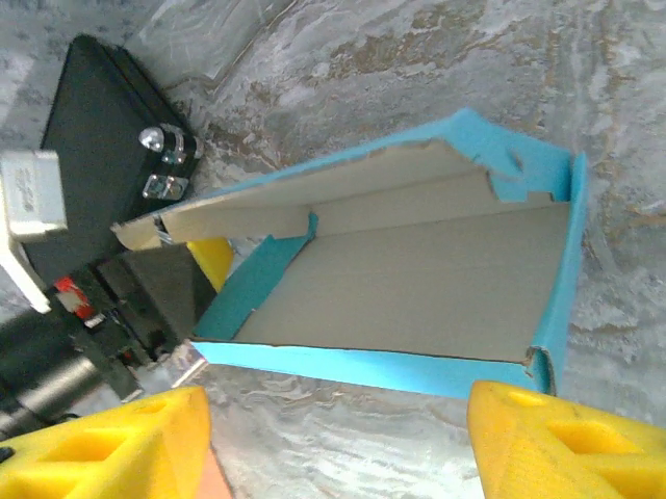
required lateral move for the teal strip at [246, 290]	left
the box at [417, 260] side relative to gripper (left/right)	right
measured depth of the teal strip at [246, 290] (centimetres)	25.1
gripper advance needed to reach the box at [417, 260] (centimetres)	12.4
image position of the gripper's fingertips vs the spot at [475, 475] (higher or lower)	higher
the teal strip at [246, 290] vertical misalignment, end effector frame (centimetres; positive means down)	5.8
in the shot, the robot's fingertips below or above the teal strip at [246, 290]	below
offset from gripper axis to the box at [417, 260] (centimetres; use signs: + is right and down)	[4.4, 2.5]
